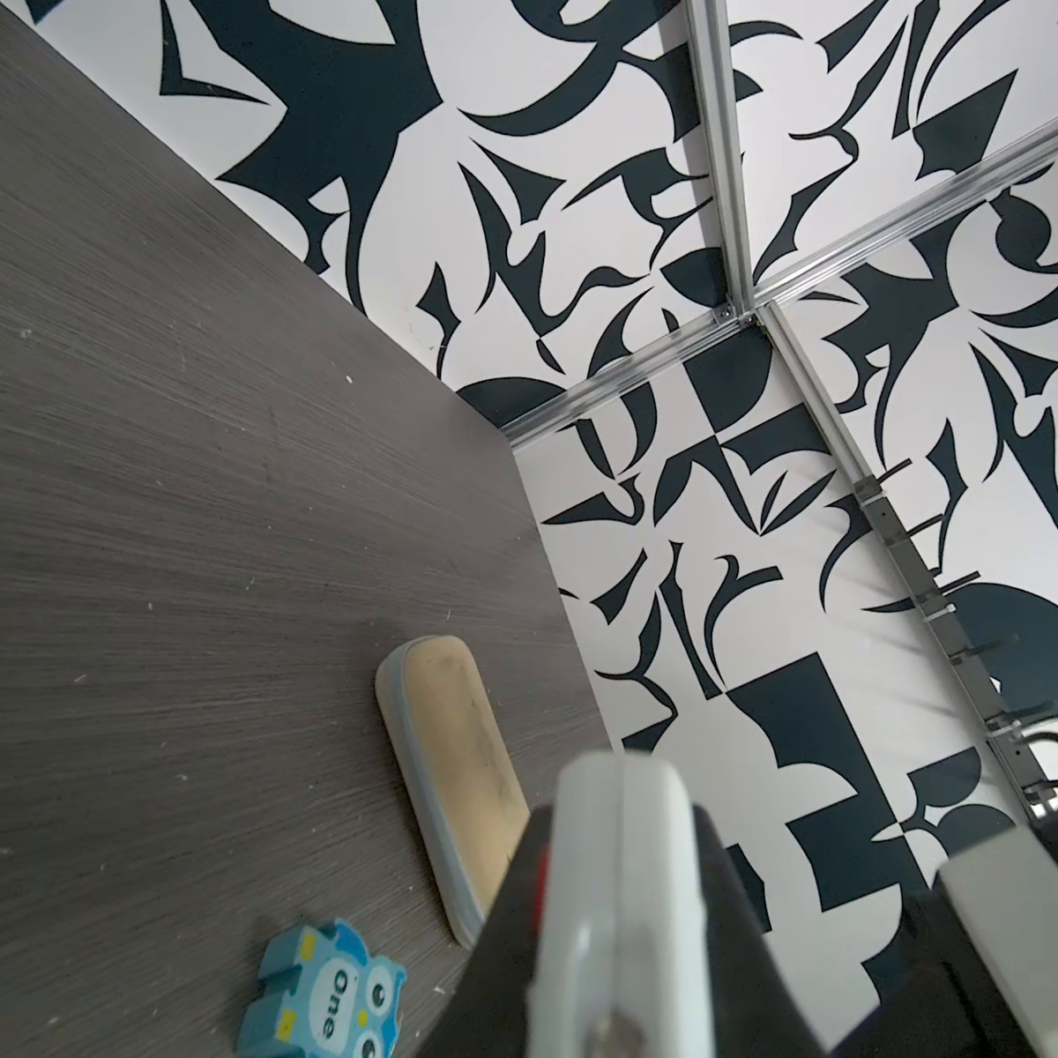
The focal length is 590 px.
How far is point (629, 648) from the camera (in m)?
0.856
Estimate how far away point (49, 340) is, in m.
0.267
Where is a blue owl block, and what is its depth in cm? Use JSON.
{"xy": [324, 1011], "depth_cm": 23.7}
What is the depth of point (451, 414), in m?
0.723
